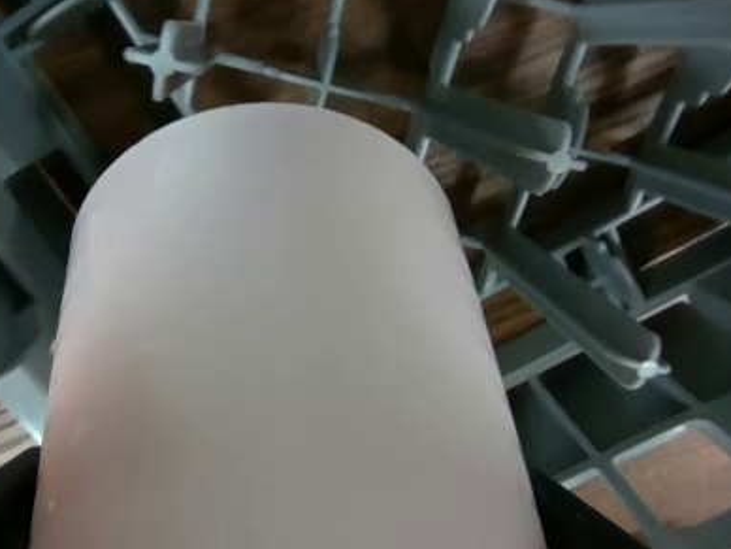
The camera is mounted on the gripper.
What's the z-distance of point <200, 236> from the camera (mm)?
approximately 75 millimetres
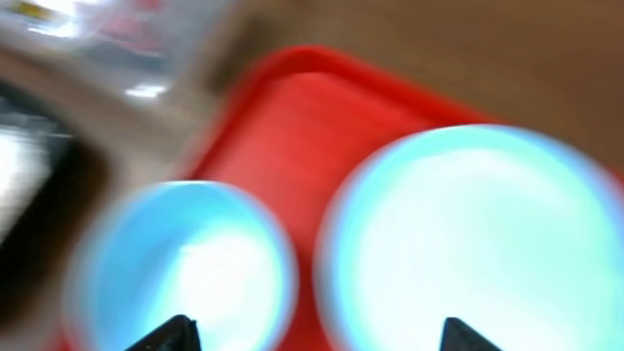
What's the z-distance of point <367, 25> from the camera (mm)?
approximately 329 millimetres
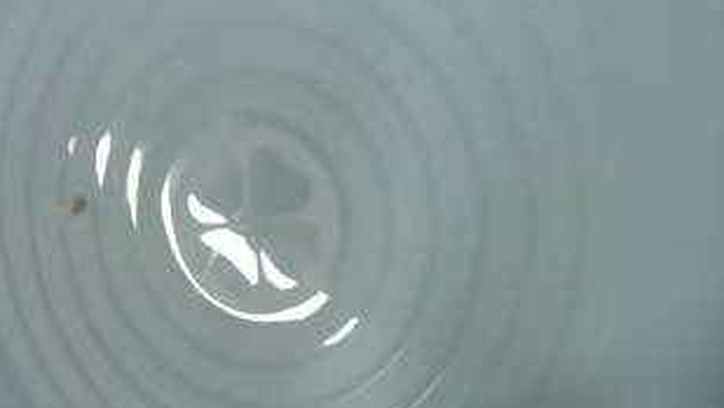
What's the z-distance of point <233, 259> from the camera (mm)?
approximately 129 millimetres
